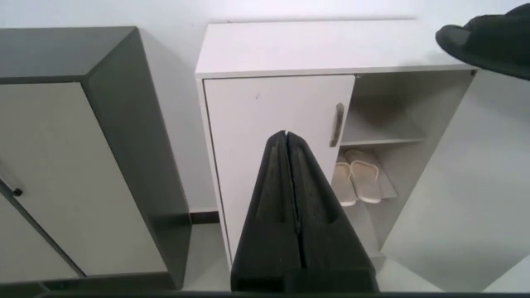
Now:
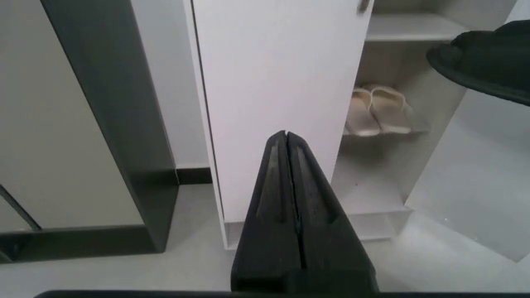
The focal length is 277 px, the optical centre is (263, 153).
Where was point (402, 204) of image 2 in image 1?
[378, 250]
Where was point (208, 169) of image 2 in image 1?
[216, 212]
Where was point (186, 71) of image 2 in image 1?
[200, 143]
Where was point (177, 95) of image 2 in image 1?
[192, 160]
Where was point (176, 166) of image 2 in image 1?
[190, 211]
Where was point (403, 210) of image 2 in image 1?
[379, 256]
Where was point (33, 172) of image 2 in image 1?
[86, 241]
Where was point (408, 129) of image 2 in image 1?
[380, 199]
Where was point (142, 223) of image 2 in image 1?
[166, 270]
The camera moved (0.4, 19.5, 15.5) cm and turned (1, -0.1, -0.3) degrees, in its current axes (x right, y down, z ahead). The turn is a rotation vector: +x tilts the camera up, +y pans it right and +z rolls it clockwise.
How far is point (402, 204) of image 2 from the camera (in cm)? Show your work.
In image 1: (378, 250)
Lens distortion: small
Corrected for the turn = (378, 250) rotated by (-1, 0.1, 0.3) degrees = (379, 256)
Shift in y = 256 - 204 = 52 px
Pixels from centre = 256 - 153 = 103 px
Depth = (focal length * move down - pixels from centre * move ahead) / shift = (277 * 19.5 - 103 * 15.5) / 52 = (5401.5 - 1596.5) / 52 = 3805 / 52 = 73.2 cm
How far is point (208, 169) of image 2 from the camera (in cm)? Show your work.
In image 1: (216, 212)
Lens distortion: small
Corrected for the turn = (216, 212) rotated by (-1, 0.1, 0.3) degrees = (216, 217)
Shift in y = 217 - 169 = 48 px
Pixels from centre = 217 - 153 = 64 px
Depth = (focal length * move down - pixels from centre * move ahead) / shift = (277 * 19.5 - 64 * 15.5) / 48 = (5401.5 - 992) / 48 = 4409.5 / 48 = 91.9 cm
